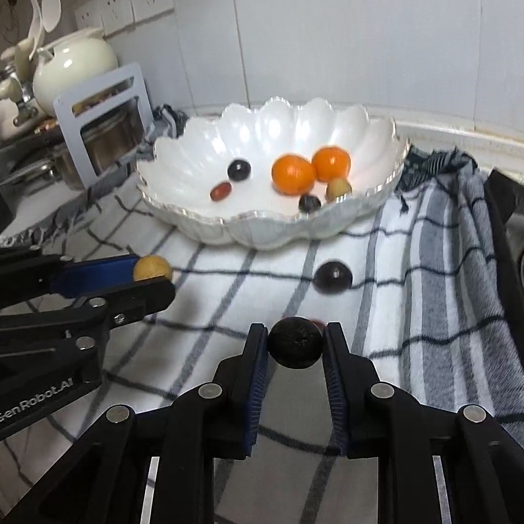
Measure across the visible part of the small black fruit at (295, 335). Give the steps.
True size ≈ 2.1 cm
Edges: (295, 316), (295, 369)
Apparent size = 369 − 316 = 53 px
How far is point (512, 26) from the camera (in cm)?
24.5
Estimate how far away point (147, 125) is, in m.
0.469
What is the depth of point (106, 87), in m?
0.361
